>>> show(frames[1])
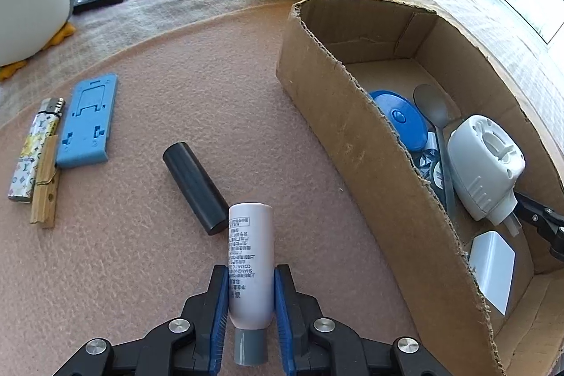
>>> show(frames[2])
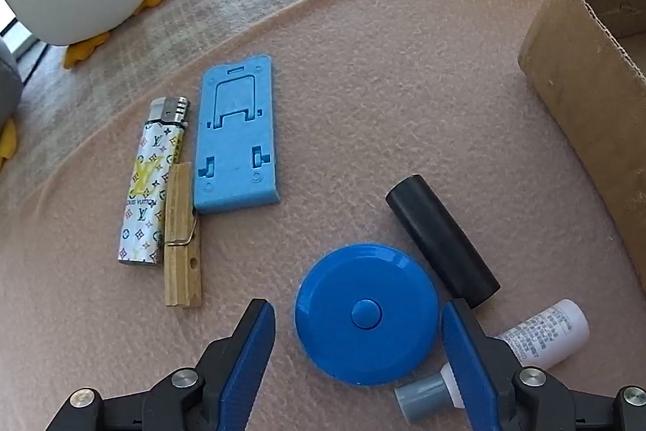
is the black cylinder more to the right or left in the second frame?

right

